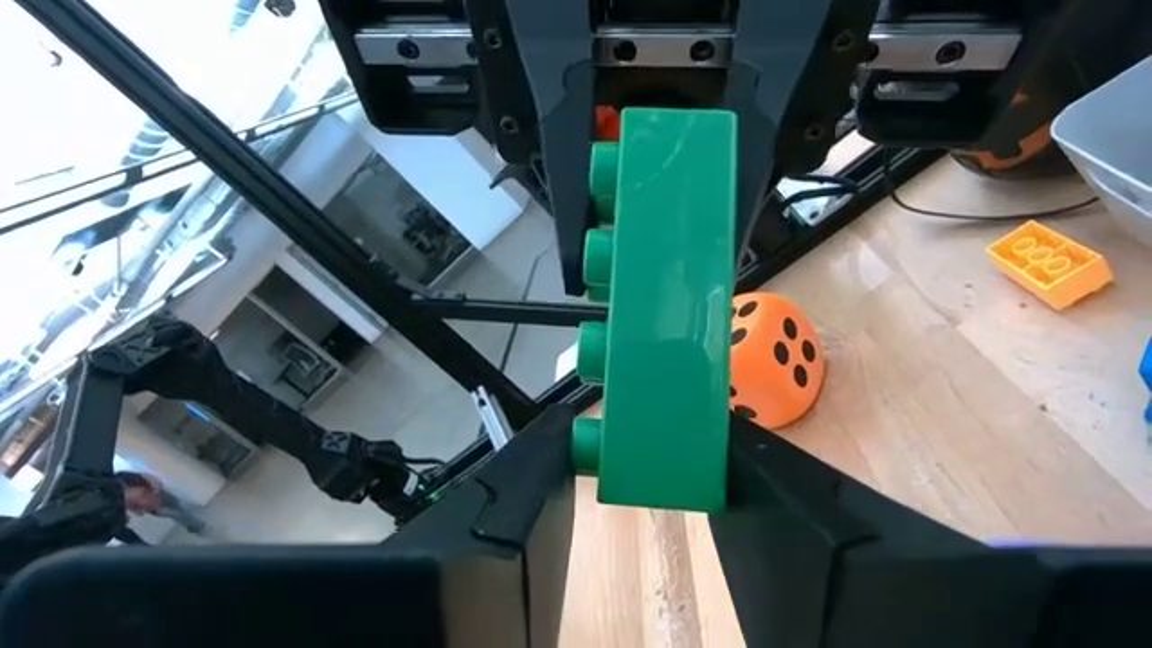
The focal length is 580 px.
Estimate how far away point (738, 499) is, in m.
0.084
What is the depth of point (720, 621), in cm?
36.1
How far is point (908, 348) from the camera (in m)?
0.408
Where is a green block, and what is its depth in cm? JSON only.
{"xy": [657, 467], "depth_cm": 8.6}
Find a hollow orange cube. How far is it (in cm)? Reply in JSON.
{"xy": [1057, 269], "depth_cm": 34.7}
